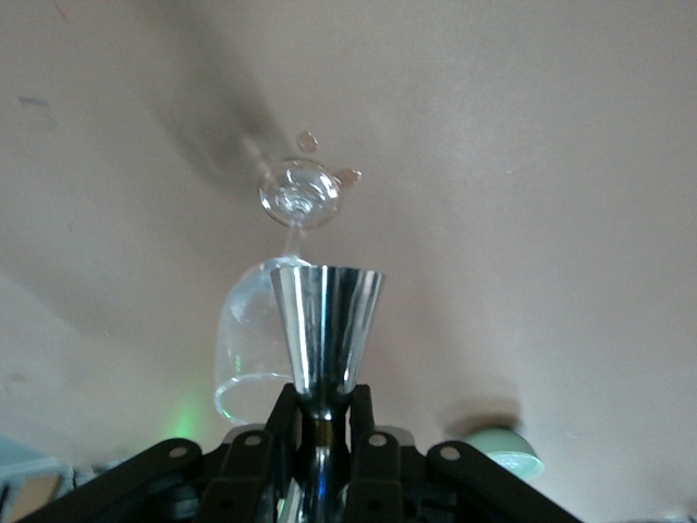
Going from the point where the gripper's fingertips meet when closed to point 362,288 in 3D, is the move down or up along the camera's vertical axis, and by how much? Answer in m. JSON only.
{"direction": "up", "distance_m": 0.055}

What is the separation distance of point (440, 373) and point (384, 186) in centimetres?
31.3

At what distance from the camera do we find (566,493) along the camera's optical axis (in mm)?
928

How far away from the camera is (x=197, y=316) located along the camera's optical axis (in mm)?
481

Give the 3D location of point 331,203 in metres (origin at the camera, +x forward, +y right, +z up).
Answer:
(0.372, -0.018, 0.055)

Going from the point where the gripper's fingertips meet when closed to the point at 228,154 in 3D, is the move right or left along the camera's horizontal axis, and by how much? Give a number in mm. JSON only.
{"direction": "left", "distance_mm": 89}

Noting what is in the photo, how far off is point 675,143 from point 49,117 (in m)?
0.489

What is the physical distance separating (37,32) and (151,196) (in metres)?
0.133

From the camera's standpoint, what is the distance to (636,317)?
495 millimetres

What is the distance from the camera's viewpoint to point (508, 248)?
416mm

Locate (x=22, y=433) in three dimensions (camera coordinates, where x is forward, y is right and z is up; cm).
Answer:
(67.6, -53.2, -26.9)

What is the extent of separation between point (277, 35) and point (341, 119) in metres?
0.072

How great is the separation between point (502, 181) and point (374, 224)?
0.387ft

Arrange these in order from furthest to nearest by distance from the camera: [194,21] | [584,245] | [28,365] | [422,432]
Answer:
[422,432] → [28,365] → [584,245] → [194,21]

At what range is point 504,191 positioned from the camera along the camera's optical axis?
0.367 metres

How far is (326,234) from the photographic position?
1.312ft

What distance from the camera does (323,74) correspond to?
29.7 centimetres

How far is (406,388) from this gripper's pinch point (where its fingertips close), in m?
0.458

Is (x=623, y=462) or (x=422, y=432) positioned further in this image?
(x=623, y=462)

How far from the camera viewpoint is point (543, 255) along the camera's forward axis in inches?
16.62

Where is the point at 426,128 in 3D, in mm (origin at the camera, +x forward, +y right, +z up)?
(325, 57, 107)

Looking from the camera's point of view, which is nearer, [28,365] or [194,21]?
[194,21]

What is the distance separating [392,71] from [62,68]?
229mm

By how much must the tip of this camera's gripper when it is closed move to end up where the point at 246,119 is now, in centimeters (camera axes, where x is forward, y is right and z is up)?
(15.4, -6.9, 17.3)

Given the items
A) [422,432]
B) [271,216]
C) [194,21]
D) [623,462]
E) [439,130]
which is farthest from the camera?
[623,462]

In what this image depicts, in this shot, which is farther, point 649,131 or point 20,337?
point 20,337

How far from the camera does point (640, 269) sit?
438mm
